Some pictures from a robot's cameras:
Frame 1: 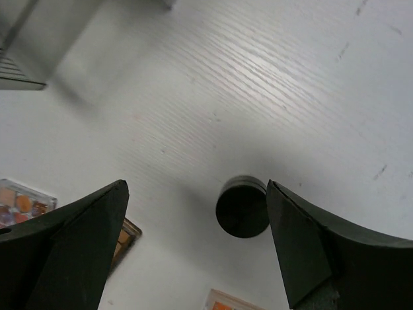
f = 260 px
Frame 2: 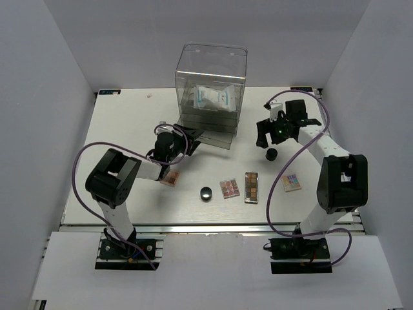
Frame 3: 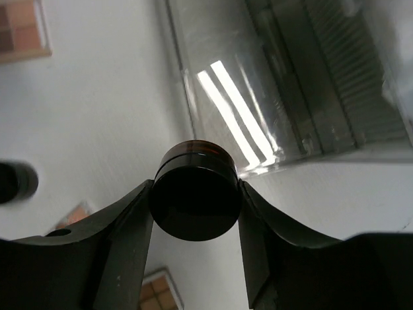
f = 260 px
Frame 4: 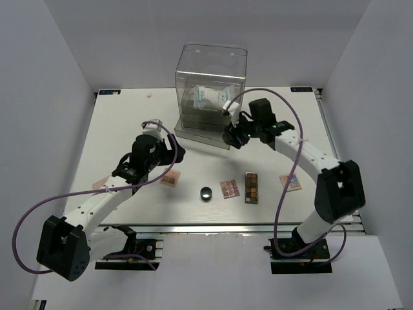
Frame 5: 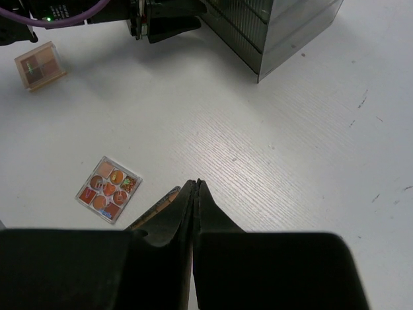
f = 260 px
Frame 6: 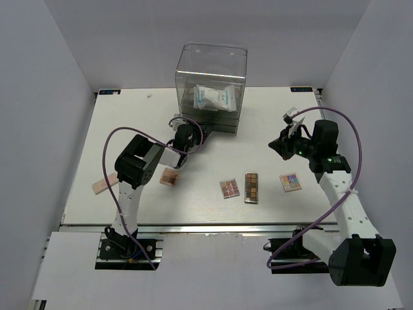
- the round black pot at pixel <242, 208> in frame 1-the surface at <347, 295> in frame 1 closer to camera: the surface at <347, 295> in frame 1
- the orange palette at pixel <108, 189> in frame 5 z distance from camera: 0.355 m
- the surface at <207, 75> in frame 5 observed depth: 0.399 m
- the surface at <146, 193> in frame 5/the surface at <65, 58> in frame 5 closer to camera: the surface at <146, 193> in frame 5
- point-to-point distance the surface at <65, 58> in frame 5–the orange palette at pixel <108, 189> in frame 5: 0.245 m
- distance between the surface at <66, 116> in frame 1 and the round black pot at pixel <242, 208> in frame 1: 0.190 m
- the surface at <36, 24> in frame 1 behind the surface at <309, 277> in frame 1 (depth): 0.154 m
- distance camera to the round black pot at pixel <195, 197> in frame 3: 0.127 m
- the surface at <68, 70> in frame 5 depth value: 0.424 m
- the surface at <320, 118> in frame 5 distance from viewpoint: 0.365 m
